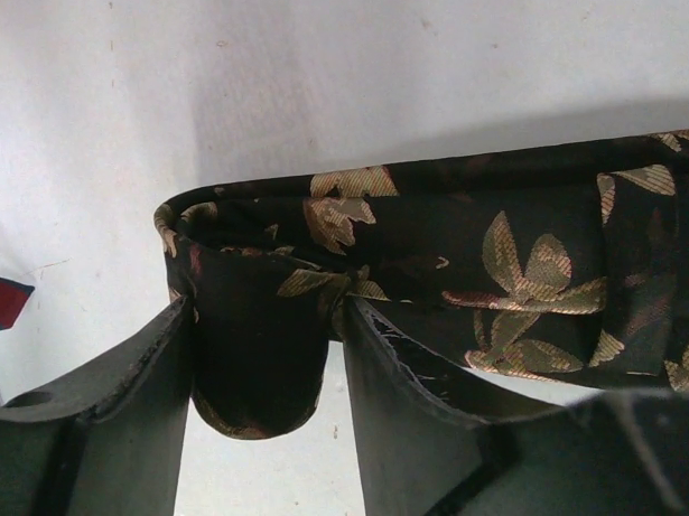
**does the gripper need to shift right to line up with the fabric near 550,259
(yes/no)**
Yes.

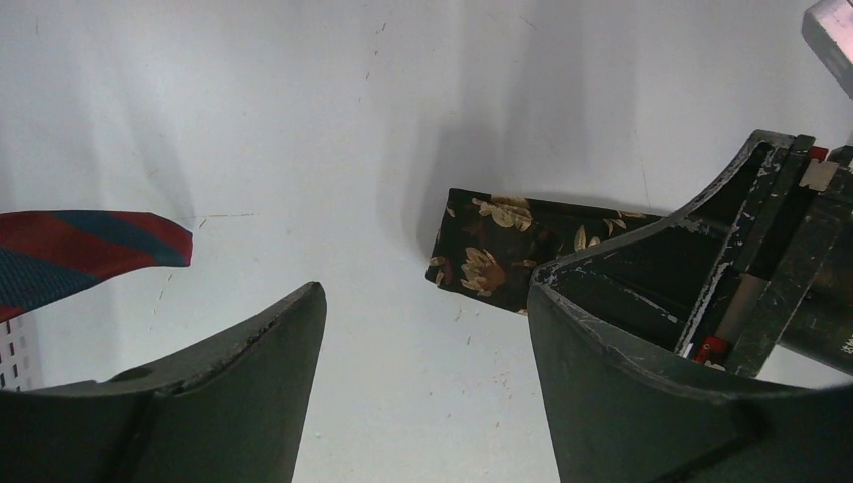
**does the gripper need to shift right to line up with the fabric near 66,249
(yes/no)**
No.

